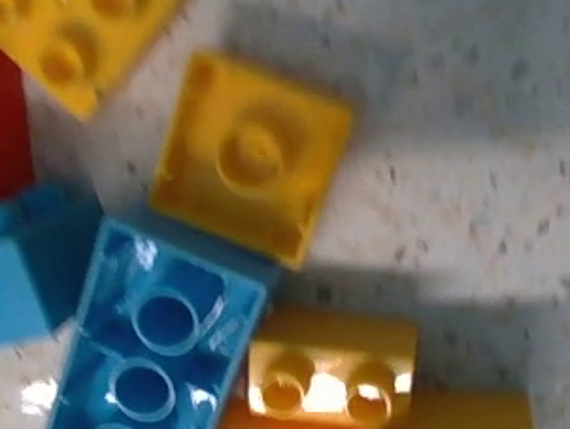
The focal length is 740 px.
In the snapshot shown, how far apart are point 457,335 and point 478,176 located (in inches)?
1.34

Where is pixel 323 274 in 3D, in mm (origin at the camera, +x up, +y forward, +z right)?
(-13, 155, 8)

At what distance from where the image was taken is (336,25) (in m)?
0.141

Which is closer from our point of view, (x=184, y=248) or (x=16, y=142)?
(x=184, y=248)

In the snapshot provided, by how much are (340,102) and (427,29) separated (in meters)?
0.021

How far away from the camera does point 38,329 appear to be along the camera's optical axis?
13.7 cm

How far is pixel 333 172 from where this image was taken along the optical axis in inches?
5.42

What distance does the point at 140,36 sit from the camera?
0.139 meters

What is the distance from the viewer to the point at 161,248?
0.135 m

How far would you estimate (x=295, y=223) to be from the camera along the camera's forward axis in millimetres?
141

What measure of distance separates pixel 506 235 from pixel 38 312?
8.9 centimetres

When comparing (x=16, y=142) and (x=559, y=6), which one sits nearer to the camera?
(x=559, y=6)

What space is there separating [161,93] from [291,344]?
0.185 ft

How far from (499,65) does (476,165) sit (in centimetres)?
1.9

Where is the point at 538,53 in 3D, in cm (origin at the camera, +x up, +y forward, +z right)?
(3.0, 13.4, 4.7)

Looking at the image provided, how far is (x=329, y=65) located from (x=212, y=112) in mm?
24

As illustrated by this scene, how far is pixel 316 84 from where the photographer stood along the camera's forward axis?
144mm

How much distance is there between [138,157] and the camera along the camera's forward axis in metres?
0.156

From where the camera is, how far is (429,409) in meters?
0.148

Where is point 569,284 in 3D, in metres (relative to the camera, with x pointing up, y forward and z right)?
(-0.014, 0.144, 0.057)
